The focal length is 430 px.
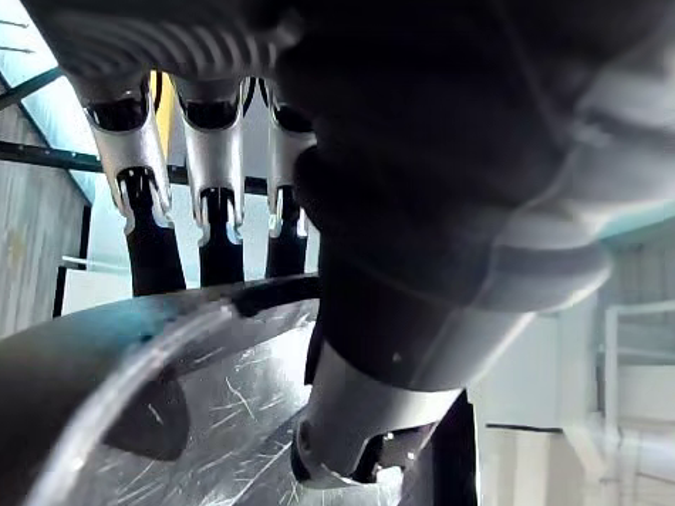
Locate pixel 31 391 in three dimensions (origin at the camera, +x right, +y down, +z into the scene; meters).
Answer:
(-0.086, 0.039, 0.113)

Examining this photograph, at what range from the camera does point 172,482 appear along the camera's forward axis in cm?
15.5

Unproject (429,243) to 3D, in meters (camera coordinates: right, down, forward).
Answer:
(0.013, -0.001, 0.063)

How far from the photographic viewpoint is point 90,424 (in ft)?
0.355

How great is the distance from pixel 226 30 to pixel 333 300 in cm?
4.6

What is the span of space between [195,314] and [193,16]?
77 millimetres

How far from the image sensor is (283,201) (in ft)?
0.443

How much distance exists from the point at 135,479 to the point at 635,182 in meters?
0.162

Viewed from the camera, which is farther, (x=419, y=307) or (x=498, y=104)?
(x=419, y=307)

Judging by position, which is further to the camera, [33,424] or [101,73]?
[33,424]

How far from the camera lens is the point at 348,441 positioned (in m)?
0.099

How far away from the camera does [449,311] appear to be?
0.069 metres

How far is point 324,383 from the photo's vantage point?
0.311ft

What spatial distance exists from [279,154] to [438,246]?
0.074 metres

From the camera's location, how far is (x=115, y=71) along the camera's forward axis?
0.255ft

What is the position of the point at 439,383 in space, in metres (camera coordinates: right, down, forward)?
(0.020, 0.025, 0.082)

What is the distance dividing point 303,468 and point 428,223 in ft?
0.303

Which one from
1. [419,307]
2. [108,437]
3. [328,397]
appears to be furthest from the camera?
[108,437]

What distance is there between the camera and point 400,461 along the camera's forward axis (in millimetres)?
107

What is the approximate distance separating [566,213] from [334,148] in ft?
0.104

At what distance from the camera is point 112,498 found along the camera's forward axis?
13.2cm

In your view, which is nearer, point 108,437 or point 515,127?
point 515,127

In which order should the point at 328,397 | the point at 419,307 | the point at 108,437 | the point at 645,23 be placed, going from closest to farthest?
the point at 645,23, the point at 419,307, the point at 328,397, the point at 108,437
